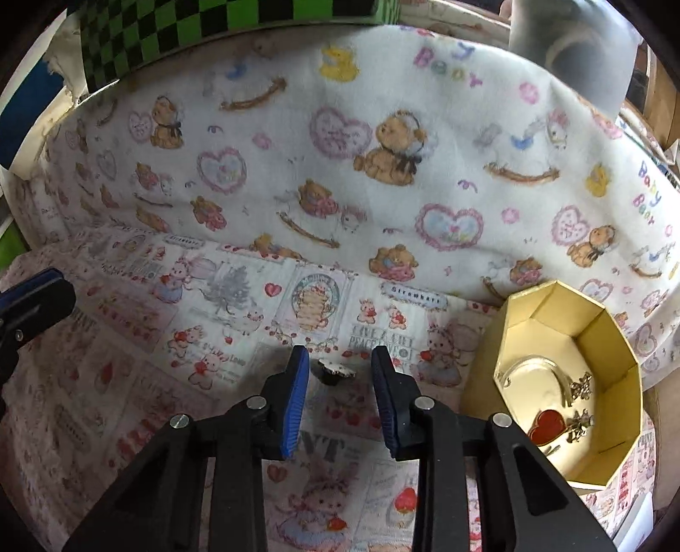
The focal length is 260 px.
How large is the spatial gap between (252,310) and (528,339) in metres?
0.176

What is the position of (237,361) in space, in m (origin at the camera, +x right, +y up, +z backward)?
(-0.053, -0.039, -0.125)

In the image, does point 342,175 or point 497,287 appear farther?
point 497,287

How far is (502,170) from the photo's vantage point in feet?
0.306

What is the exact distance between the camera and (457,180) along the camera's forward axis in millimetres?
105

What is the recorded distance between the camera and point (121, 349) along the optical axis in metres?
0.115

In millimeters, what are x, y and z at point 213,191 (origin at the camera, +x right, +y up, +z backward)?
(-80, 60, -143)

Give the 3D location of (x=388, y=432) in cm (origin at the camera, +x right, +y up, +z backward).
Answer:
(1.5, -4.6, -7.2)

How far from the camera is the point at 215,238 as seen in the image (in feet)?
0.576

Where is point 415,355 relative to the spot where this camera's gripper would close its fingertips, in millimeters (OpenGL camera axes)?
(39, -1, -4)

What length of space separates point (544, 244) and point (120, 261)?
0.302 meters

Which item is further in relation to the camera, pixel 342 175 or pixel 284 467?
pixel 342 175

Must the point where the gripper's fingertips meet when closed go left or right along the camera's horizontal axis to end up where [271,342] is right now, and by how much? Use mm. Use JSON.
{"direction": "left", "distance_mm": 38}

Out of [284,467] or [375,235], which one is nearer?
[284,467]

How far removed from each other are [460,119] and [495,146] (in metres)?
0.020

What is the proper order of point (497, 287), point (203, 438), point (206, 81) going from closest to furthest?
1. point (203, 438)
2. point (206, 81)
3. point (497, 287)

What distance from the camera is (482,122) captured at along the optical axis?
80 millimetres

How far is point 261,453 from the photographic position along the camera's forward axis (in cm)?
6.3

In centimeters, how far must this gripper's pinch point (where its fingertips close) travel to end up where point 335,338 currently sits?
1.3

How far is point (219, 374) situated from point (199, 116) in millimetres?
138

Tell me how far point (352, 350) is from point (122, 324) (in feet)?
0.489

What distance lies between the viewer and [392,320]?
0.145m

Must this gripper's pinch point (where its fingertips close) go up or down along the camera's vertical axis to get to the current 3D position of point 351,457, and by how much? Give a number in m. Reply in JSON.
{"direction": "down", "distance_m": 0.039}

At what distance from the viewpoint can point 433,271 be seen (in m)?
0.153

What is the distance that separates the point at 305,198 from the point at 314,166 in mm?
21

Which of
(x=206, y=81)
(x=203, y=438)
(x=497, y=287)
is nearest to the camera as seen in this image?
(x=203, y=438)

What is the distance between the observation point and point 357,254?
0.157 metres
